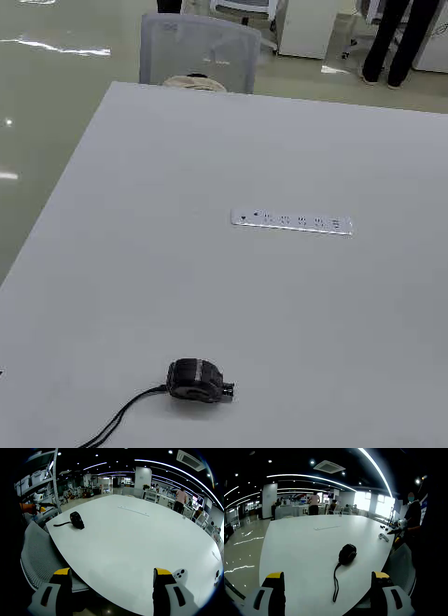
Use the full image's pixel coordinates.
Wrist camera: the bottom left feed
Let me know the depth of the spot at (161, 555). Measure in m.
0.257 metres
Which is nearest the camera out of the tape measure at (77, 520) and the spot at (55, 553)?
the spot at (55, 553)
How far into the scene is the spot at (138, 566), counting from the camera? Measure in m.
0.229 metres
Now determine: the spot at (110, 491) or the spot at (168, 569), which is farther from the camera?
the spot at (110, 491)
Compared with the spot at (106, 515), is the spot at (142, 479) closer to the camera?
no
